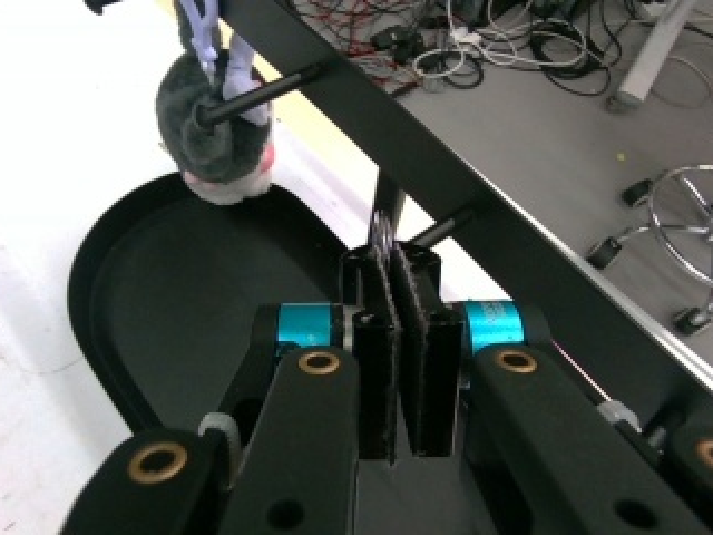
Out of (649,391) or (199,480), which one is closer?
(199,480)

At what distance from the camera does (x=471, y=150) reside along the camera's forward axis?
125.1 centimetres

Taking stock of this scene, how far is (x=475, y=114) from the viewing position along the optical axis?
1301 mm

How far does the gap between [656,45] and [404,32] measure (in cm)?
71.6

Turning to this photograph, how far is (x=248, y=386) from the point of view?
0.075 metres

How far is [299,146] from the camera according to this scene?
0.366 meters

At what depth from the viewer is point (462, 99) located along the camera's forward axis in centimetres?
132.0

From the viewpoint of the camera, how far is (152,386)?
27.7cm

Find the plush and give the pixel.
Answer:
(208, 143)

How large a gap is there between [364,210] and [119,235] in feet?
0.548

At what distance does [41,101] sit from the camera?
364 mm

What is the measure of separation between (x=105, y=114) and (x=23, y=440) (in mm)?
238

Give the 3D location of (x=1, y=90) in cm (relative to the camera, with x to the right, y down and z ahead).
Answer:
(-27.9, -13.9, 36.5)

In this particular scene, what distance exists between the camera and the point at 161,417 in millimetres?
270

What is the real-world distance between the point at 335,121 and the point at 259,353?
0.319 ft

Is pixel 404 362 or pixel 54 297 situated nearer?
pixel 404 362

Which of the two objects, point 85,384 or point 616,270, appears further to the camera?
point 616,270

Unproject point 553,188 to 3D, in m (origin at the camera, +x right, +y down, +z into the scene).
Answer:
(0.486, -0.196, 1.216)
